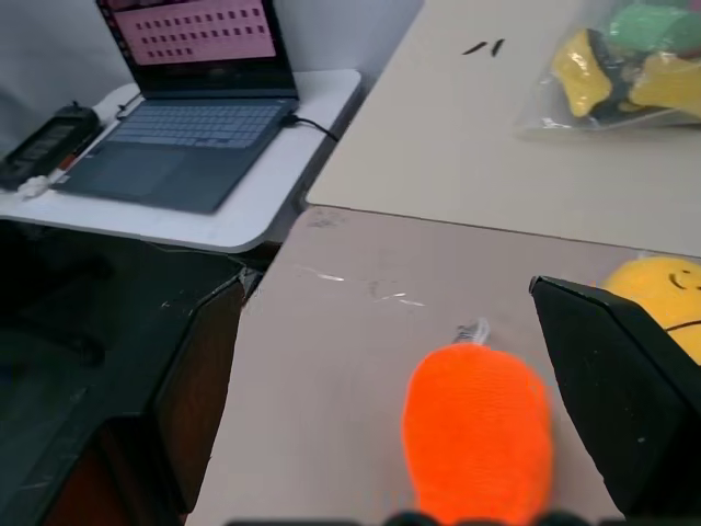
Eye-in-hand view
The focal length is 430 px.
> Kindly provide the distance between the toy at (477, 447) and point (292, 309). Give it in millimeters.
162
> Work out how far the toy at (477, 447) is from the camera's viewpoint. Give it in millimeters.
187
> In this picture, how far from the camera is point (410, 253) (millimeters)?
319
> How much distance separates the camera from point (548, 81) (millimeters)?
357
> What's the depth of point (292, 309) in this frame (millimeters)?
310
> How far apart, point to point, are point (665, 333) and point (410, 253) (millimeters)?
248
